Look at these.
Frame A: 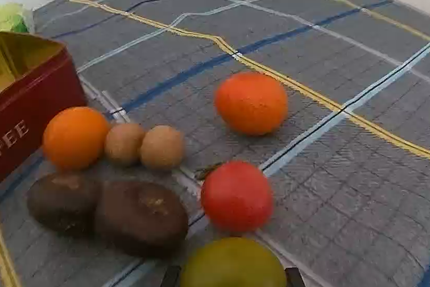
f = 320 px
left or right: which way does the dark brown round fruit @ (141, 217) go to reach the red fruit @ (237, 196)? right
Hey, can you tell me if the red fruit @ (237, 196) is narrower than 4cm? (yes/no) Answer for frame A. yes
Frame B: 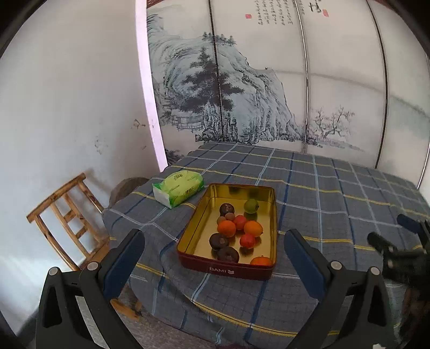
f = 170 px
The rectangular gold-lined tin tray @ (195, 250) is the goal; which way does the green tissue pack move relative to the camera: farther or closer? closer
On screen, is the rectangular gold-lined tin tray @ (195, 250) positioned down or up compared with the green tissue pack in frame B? down
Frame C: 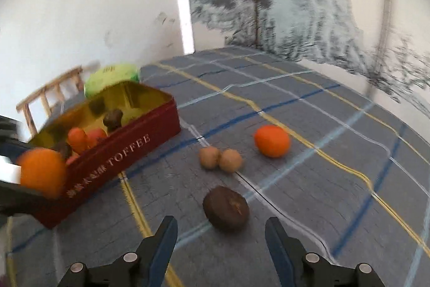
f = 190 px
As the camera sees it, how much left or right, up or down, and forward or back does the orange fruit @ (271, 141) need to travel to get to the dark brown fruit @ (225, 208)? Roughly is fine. 5cm to the left / 6cm down / 5cm back
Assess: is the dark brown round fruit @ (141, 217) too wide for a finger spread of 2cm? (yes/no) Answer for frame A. yes
